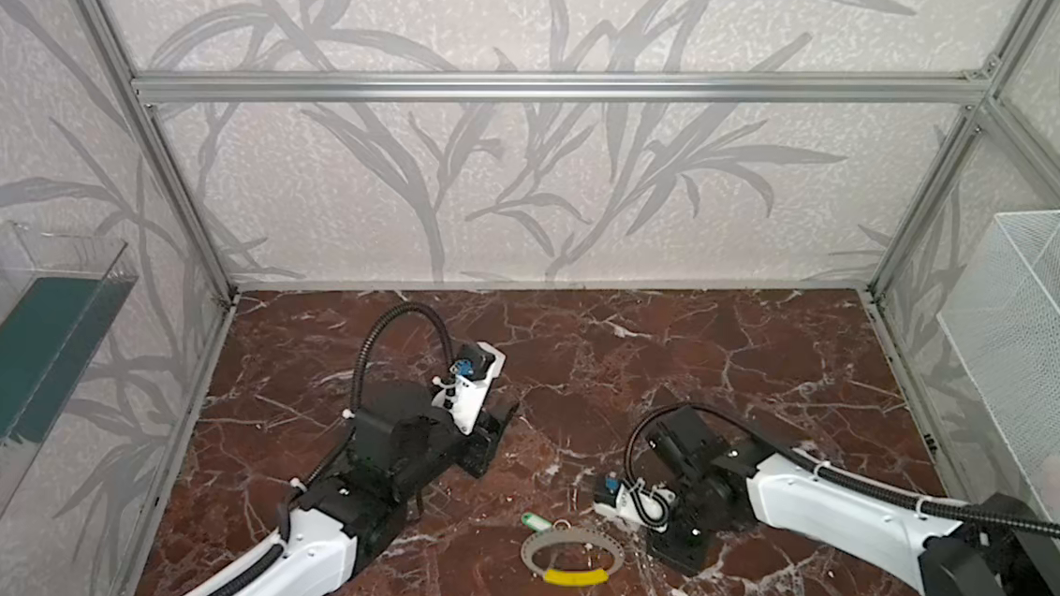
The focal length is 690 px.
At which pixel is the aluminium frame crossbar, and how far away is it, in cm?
(152, 87), 95.1 cm
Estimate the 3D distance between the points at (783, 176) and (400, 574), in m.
0.843
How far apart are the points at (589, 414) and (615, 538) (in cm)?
20.8
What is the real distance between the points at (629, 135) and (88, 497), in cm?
91.4
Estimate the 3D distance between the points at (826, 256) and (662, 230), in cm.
31.2
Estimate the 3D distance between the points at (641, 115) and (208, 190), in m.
0.696
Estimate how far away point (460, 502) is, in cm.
97.3
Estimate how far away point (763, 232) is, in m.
1.204
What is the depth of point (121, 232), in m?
0.984
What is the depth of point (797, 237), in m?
1.217
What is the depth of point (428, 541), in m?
0.935
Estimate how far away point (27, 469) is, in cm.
62.9
